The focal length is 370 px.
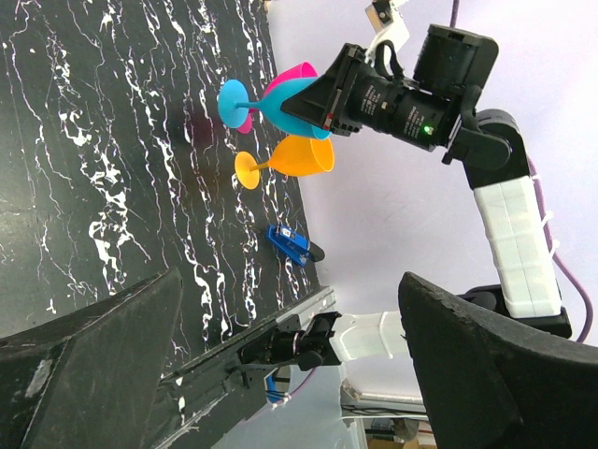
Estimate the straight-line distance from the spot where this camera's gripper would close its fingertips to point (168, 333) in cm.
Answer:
5.1

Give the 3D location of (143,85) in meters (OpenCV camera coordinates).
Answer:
(-0.216, -0.205, 0.526)

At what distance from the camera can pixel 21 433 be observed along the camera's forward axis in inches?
2.58

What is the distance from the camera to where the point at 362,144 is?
84.8cm

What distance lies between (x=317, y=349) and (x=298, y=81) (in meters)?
0.407

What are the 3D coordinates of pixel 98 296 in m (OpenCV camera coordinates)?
(-0.225, 0.081, 0.422)

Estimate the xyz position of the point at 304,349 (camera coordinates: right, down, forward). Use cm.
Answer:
(1.9, 20.4, 61.0)

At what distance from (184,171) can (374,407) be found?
0.718 m

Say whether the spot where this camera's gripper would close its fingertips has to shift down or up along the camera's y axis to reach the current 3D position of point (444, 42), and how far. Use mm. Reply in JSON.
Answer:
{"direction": "up", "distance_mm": 195}

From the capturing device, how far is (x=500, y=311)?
1.527 ft

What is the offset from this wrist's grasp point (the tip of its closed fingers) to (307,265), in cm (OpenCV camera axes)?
(3.8, 7.1, 71.3)

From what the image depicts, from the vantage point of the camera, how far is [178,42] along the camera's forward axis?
0.605 m

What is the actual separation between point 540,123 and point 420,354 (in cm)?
72.1

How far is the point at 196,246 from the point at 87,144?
0.209 metres

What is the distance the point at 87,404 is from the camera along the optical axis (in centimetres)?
8.2

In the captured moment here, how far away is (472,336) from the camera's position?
0.085 metres

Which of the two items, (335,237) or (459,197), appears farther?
(335,237)

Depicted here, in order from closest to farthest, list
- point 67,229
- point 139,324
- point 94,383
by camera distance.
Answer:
point 94,383 → point 139,324 → point 67,229

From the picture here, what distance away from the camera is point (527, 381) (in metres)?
0.066

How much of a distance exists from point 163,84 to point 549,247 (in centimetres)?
57.2

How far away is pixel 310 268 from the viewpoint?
0.874 meters

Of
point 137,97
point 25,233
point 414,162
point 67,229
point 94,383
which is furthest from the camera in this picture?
point 414,162

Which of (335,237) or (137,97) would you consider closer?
(137,97)

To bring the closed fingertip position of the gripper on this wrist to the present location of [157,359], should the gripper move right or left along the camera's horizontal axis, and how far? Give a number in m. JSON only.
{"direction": "left", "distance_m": 0.044}

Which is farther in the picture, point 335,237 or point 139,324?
point 335,237

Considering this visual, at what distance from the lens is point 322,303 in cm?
88.9

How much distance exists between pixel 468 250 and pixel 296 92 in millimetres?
512
